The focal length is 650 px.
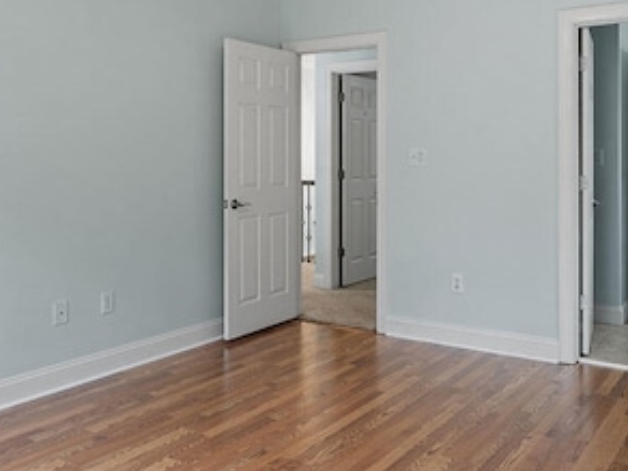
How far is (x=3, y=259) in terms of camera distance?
351 cm

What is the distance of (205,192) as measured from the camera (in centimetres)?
454

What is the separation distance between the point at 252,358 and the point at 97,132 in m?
1.67

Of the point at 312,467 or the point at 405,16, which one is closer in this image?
the point at 312,467

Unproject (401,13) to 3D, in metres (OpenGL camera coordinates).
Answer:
(0.62, 1.55, -4.38)

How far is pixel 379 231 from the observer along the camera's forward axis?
469cm

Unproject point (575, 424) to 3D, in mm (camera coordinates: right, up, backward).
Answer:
(1239, -884, -3053)

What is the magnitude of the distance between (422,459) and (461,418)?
483 mm

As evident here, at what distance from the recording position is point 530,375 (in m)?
3.75

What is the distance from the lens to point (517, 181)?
3990 mm

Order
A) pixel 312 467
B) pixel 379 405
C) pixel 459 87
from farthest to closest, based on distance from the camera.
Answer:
pixel 459 87
pixel 379 405
pixel 312 467

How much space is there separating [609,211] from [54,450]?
3947 mm

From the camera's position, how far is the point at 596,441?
286 centimetres

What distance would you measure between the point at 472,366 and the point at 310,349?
3.57 ft

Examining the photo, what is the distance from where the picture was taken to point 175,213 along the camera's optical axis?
436cm

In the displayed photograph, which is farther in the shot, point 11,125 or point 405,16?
point 405,16

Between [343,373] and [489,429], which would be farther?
[343,373]

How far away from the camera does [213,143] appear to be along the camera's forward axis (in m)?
4.56

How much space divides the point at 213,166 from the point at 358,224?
240 cm

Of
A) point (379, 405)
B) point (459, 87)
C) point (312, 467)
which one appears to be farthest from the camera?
point (459, 87)

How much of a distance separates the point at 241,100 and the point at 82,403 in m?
2.14

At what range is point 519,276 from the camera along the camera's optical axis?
160 inches

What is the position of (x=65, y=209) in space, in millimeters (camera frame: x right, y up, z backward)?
(-1347, 159, -3753)
